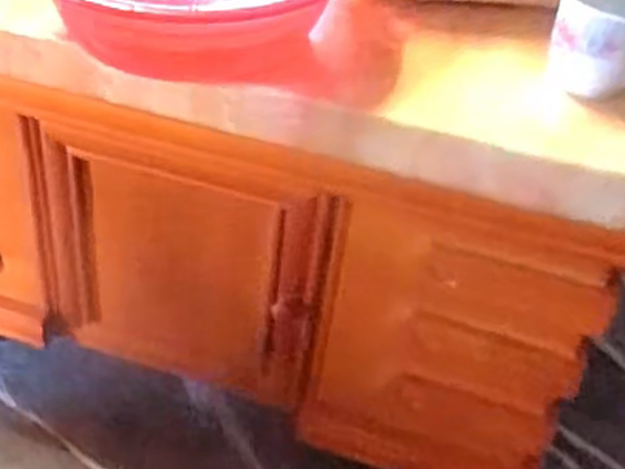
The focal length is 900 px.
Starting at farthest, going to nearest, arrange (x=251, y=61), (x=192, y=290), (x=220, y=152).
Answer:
1. (x=192, y=290)
2. (x=220, y=152)
3. (x=251, y=61)

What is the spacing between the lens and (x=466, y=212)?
0.826 metres

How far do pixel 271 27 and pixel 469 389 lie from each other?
45.0cm

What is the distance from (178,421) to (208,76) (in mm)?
613

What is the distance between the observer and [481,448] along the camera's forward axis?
1.000m

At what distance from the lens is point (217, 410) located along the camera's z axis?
1.205m

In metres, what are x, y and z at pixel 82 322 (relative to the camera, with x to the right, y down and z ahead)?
(-0.300, 0.115, 1.143)

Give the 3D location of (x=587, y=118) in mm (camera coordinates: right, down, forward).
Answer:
(227, -99, 818)

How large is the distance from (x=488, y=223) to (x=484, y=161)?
71 millimetres

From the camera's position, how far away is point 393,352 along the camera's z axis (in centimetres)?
96.9

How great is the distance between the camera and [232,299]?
1081 mm

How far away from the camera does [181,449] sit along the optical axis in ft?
4.013

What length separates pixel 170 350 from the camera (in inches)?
45.33

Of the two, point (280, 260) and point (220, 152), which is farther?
point (280, 260)

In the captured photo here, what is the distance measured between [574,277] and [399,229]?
0.155 m

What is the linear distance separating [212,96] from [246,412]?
53.7 cm

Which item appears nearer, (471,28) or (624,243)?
(624,243)

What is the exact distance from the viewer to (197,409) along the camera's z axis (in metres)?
1.212

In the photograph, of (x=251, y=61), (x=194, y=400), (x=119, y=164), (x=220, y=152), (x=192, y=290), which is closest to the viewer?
(x=251, y=61)

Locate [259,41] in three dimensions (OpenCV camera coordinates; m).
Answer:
(-0.045, -0.154, 0.718)

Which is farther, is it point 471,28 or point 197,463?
point 197,463

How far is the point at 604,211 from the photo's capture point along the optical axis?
76.6cm

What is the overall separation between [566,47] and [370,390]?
41.5cm
